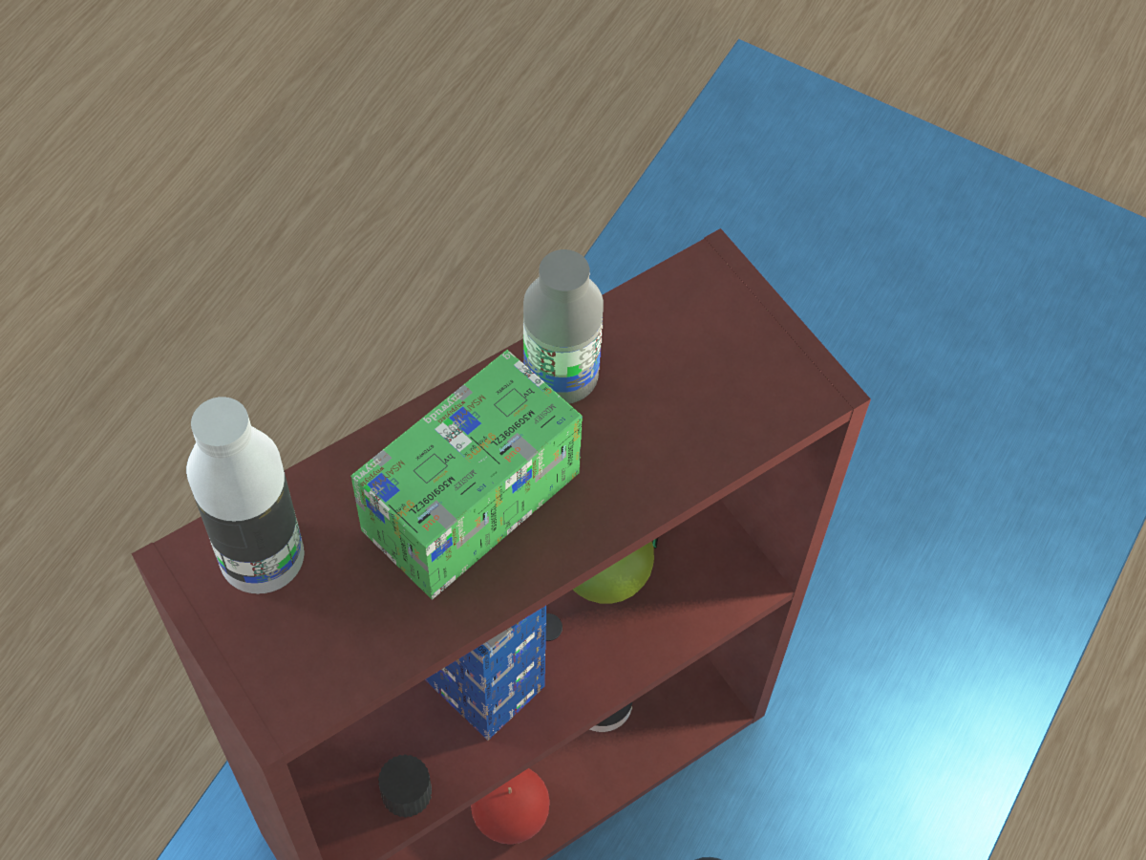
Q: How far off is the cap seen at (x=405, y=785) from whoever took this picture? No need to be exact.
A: The distance between the lens and the cap seen at (x=405, y=785) is 1.2 meters.
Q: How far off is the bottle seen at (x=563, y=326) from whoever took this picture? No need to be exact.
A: The distance between the lens and the bottle seen at (x=563, y=326) is 1.0 meters.
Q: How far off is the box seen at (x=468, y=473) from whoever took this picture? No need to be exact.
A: The distance between the lens and the box seen at (x=468, y=473) is 1.0 meters.
